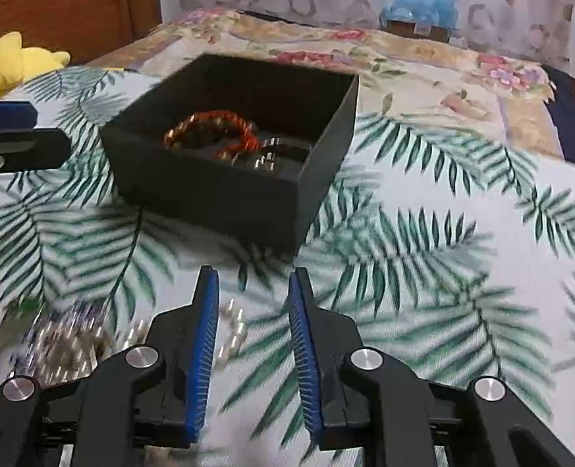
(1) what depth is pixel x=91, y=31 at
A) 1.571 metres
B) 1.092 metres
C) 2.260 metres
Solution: B
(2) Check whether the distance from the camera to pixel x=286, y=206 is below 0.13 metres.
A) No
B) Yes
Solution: A
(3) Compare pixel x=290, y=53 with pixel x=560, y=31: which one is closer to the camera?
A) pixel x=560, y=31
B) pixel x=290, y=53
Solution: B
